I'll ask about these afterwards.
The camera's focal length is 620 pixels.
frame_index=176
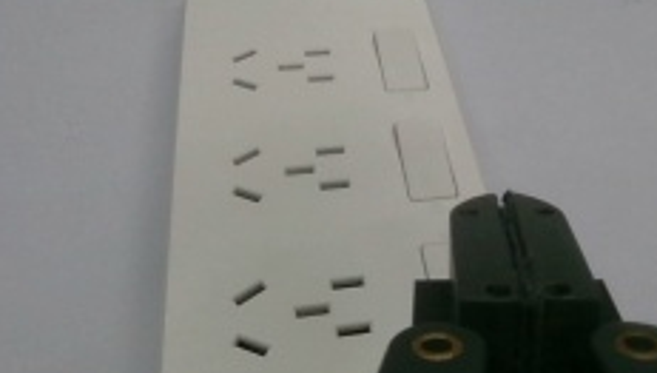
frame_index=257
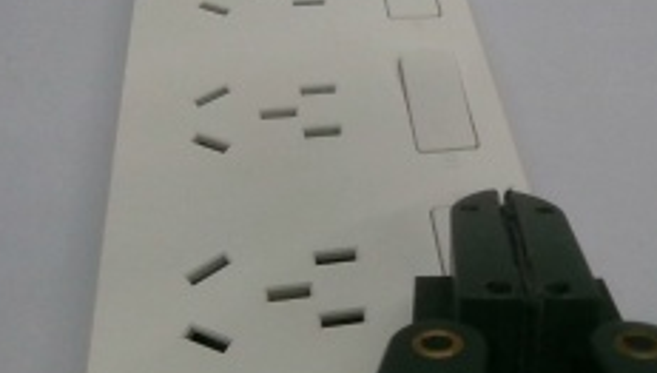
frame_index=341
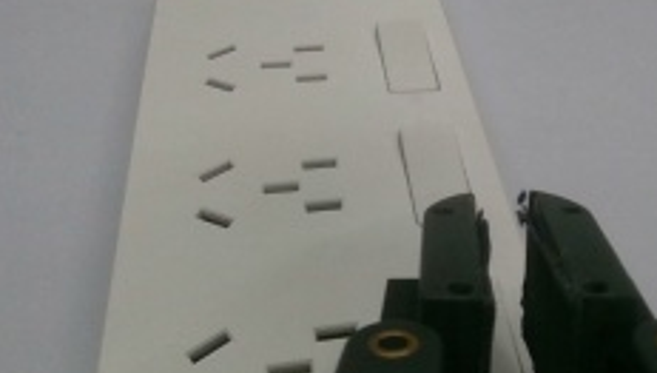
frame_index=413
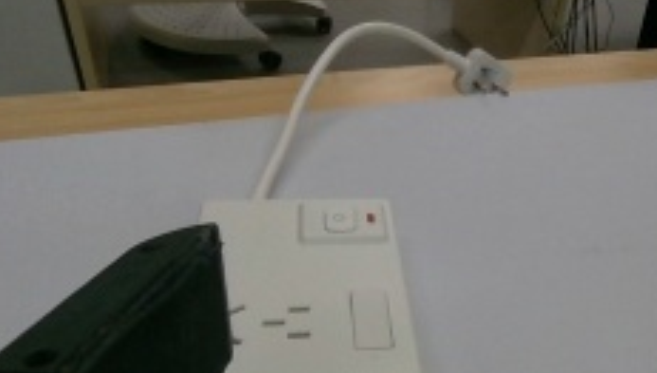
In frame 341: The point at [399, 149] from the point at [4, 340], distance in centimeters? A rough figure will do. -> 10 centimeters.
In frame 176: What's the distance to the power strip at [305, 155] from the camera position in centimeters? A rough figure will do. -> 18 centimeters.
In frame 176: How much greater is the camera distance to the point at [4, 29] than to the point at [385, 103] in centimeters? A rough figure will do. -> 7 centimeters.
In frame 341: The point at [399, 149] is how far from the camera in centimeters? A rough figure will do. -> 15 centimeters.
